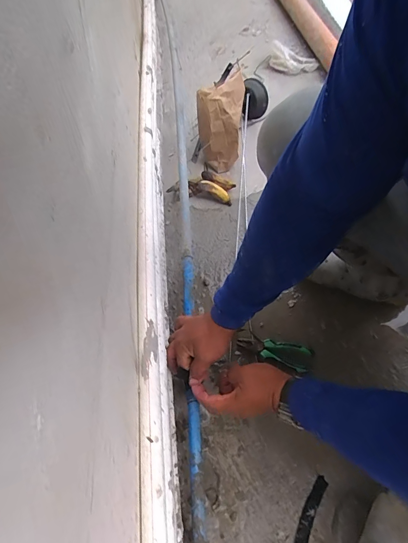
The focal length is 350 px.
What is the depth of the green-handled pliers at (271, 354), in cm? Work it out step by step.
Edge pixels: (236, 344), (312, 362)
Actual span across the line of sight ≈ 16.1 cm
Span in the image = √((312 - 236)² + (362 - 344)²) = 78 px
Depth = focal length × actual span / span in the image = 350 × 16.1 / 78 = 72.2 cm
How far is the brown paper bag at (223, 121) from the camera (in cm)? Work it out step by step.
Edge pixels: (227, 77), (226, 172)
Actual span across the line of sight ≈ 26.2 cm
Span in the image = √((227 - 226)² + (172 - 77)²) = 95 px
Depth = focal length × actual span / span in the image = 350 × 26.2 / 95 = 96.5 cm
